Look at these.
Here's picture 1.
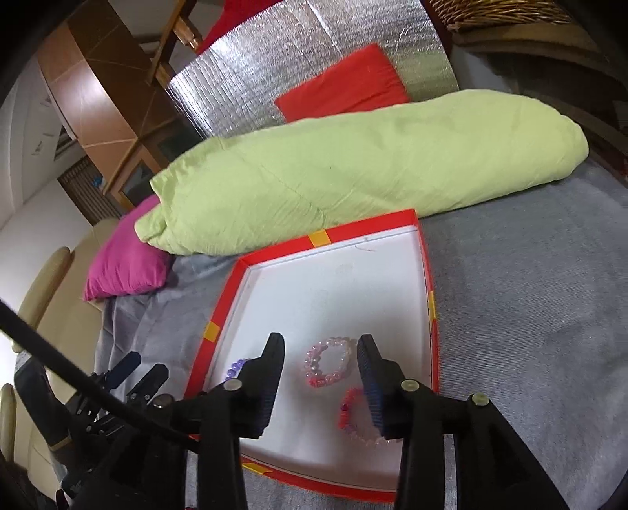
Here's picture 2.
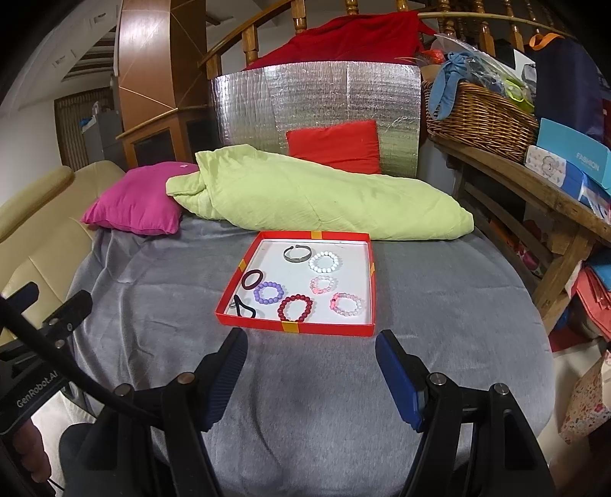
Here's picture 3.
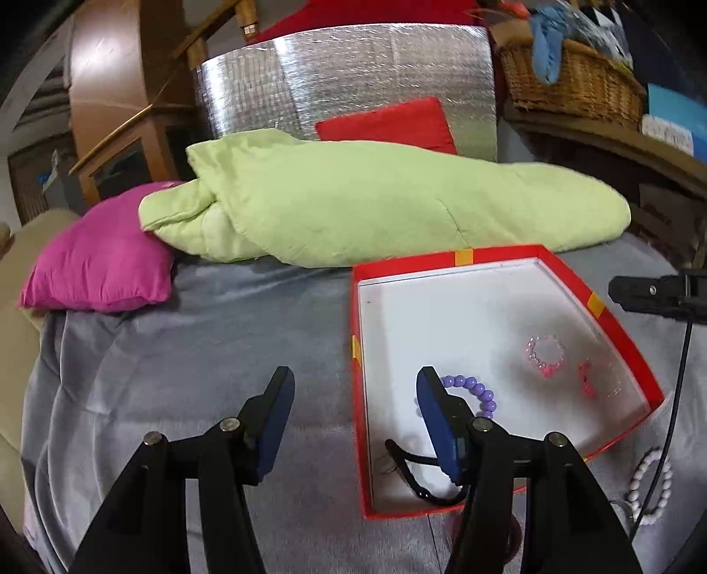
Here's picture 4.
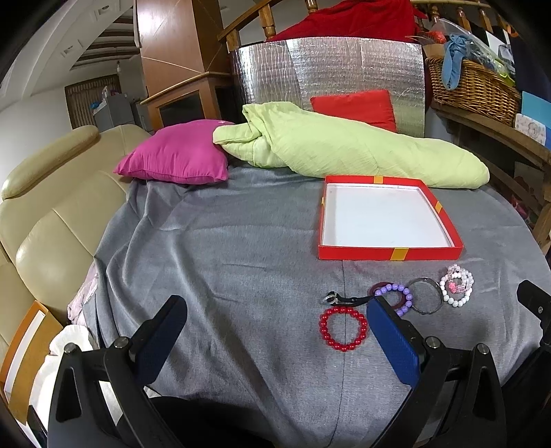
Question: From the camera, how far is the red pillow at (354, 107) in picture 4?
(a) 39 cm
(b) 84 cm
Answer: b

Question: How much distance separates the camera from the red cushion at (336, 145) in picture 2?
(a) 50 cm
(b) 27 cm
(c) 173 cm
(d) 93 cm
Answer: d

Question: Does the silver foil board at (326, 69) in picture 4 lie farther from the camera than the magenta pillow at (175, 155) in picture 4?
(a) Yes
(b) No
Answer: a

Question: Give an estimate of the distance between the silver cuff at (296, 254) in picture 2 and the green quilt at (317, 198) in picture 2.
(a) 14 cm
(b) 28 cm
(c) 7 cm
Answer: a

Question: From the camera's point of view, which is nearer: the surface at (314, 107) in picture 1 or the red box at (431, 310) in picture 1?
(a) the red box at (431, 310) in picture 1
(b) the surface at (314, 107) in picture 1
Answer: a

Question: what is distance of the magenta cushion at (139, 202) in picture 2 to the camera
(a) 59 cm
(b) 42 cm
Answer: a

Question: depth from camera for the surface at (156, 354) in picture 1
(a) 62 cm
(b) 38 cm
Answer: b

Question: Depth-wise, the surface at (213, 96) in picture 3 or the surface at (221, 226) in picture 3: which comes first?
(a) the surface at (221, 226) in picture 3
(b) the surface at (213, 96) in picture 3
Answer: a

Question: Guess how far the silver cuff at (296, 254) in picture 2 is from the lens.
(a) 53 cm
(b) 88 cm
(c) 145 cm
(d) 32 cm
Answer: a

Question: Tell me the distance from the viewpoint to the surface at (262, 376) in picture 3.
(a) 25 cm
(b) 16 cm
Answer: a

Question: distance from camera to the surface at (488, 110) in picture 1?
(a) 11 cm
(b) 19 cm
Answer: b

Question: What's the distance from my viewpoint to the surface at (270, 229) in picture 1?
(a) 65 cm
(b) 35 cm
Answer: b

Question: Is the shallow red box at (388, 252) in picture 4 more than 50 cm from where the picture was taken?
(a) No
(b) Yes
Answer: a

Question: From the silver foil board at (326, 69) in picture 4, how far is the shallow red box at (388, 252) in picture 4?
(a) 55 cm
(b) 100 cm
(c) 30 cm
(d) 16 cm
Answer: b

